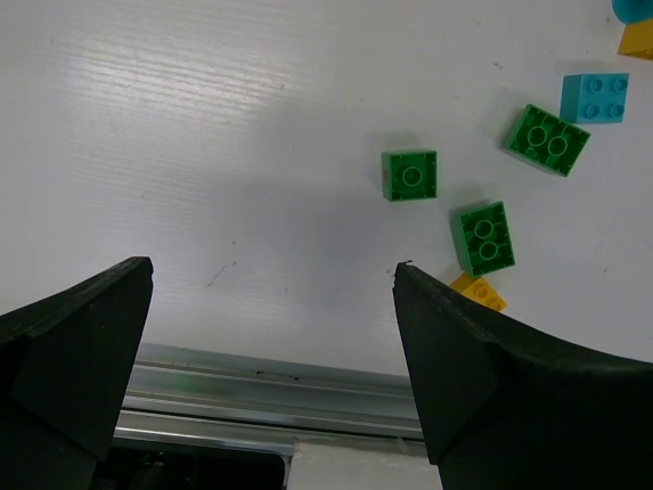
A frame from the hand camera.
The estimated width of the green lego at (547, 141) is 1.2 inches.
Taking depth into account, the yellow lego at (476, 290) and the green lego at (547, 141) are 4.3 inches apart.
